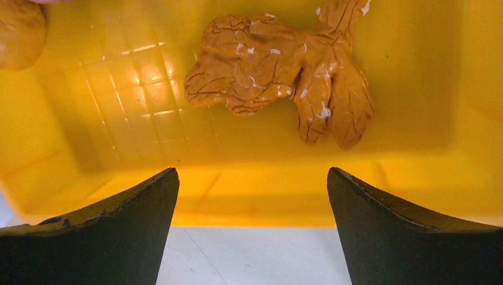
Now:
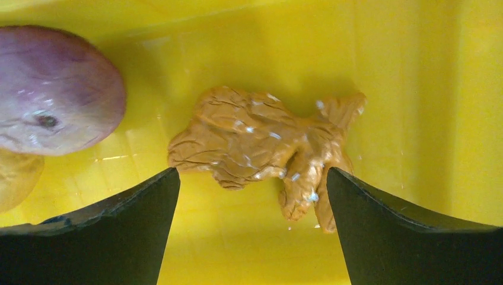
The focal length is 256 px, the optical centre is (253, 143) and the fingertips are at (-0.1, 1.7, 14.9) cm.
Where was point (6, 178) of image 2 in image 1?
[7, 25]
